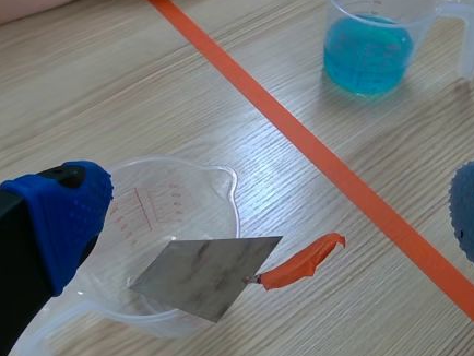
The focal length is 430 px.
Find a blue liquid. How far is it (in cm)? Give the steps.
Pixel: (366, 57)
Edges: (324, 51), (407, 64)
Size in the image = √((407 − 324)² + (64 − 51)²) = 84 px
True size ≈ 7.1 cm
Depth = focal length × true size / size in the image = 430 × 7.1 / 84 = 36.3 cm
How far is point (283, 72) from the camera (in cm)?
40.5
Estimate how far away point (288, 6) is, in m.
0.460
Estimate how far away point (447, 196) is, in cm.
33.2
